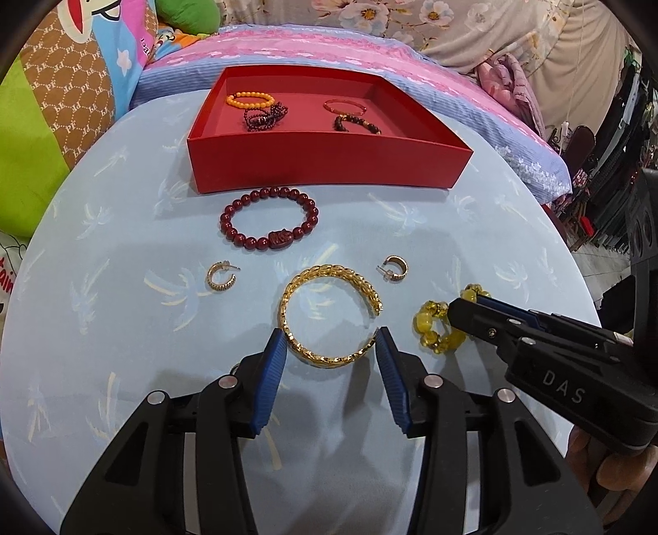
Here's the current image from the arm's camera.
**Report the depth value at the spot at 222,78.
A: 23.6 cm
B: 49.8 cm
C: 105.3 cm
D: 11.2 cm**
A

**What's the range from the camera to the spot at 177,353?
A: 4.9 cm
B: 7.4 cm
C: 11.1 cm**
C

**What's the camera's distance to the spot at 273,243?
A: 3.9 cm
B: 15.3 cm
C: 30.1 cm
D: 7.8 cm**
B

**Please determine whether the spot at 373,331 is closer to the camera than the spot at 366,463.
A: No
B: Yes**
A

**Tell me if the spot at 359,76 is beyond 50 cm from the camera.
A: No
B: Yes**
A

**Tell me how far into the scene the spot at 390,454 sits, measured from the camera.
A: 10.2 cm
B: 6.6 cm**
A

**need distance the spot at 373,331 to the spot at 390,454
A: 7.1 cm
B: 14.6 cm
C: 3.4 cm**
A

